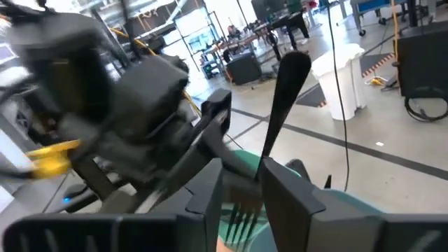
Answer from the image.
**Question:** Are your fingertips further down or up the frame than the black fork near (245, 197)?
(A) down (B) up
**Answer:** B

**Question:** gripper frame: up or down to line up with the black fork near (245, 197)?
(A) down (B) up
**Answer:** A

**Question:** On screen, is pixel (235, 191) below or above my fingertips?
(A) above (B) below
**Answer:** B

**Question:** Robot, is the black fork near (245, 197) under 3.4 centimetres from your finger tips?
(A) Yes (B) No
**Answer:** B

